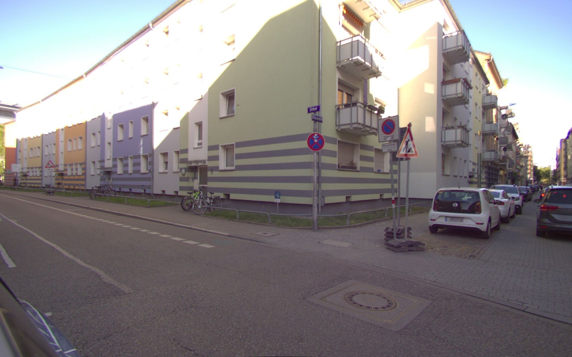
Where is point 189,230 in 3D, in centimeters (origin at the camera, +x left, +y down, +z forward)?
(320, 178, 1034)

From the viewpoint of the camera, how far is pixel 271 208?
1345cm

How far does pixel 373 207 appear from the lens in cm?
1647

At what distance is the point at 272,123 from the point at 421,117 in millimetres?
10094

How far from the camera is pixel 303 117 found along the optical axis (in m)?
12.0

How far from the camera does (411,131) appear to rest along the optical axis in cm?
705

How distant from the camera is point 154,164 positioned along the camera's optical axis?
813 inches

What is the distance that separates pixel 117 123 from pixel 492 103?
35.4 m

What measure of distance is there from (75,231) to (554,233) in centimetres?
1449

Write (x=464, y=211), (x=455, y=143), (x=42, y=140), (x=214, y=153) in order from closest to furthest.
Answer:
(x=464, y=211) → (x=214, y=153) → (x=455, y=143) → (x=42, y=140)

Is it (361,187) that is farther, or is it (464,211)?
(361,187)

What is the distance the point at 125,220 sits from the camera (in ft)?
42.9

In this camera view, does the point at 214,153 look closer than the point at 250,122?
No

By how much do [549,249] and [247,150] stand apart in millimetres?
11193

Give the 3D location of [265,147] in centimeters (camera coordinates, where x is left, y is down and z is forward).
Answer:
(72, -133, 1344)

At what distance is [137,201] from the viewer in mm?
20281

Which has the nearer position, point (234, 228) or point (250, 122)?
point (234, 228)

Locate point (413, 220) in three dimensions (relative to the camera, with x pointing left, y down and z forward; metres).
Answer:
(-5.85, 1.83, 13.18)

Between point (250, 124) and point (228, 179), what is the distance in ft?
9.88

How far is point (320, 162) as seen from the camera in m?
12.0

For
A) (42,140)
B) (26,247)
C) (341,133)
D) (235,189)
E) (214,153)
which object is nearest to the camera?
(26,247)

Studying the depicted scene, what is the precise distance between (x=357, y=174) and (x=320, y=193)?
351 cm

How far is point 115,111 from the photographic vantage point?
25.8 m
